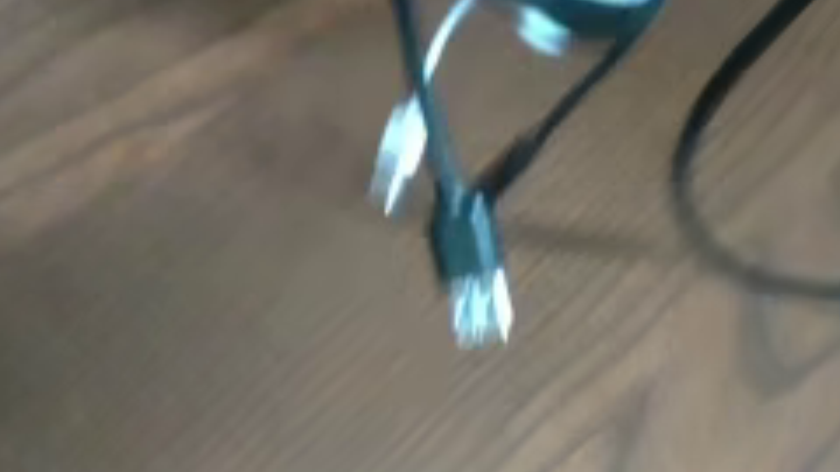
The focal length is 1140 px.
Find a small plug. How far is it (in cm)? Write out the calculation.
Position in the image: (460, 236)
Edge pixels: (454, 201), (486, 344)
Apparent size = √((486 − 454)² + (344 − 201)²) = 147 px
Actual size ≈ 5.5 cm
Depth = focal length × actual size ÷ apparent size = 1140 × 5.5 ÷ 147 = 42.7 cm
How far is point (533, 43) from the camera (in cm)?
46.7
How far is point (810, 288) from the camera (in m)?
0.457
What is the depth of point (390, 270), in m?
0.406
